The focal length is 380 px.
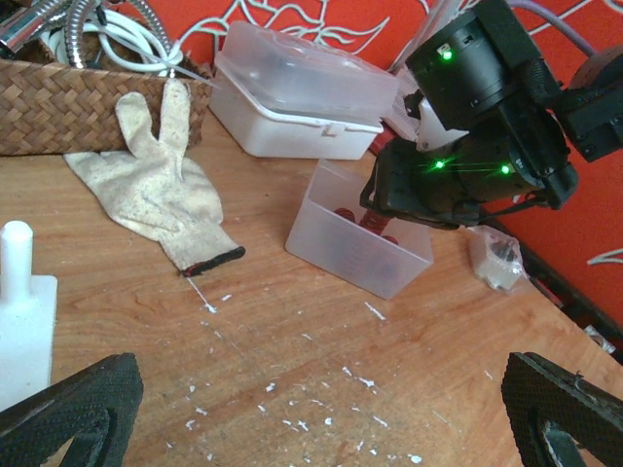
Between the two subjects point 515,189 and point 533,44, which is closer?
point 533,44

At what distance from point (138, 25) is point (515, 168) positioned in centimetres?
39.7

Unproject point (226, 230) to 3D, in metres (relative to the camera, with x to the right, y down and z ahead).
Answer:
(-0.093, -0.008, 0.387)

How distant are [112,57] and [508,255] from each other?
56.1 centimetres

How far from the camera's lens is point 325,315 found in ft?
1.178

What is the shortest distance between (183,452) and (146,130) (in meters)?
0.280

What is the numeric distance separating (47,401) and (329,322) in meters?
0.297

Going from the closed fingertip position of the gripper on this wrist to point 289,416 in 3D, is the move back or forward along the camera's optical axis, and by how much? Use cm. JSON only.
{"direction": "forward", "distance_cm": 17.2}

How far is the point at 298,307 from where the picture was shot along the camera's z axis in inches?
13.80

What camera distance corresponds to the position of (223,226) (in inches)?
15.28

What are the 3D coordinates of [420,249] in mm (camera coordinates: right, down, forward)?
(111, 12, 413)

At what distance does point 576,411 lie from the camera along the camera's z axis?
0.223 ft

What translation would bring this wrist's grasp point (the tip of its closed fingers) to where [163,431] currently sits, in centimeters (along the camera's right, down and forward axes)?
(-9.3, 8.2, 12.9)

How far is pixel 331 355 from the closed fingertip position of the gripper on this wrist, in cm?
24.0

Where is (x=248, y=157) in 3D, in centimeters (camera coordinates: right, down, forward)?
(-9.5, -11.0, 51.7)

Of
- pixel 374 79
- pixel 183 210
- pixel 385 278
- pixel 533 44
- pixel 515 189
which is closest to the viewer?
pixel 533 44

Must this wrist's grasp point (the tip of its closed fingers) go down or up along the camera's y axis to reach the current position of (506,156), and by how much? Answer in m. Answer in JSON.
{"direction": "up", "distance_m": 0.086}

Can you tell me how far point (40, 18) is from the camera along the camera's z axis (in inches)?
12.29

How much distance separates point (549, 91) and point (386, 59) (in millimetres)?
649

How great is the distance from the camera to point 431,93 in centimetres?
25.6

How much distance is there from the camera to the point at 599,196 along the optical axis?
0.634 metres

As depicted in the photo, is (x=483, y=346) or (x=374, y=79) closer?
(x=483, y=346)

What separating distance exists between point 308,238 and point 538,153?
21.6 centimetres

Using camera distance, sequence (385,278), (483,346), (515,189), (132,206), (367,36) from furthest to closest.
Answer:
(367,36) > (483,346) > (385,278) > (132,206) > (515,189)

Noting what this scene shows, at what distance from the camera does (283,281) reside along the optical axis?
1.209ft

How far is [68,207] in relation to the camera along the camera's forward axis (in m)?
0.315
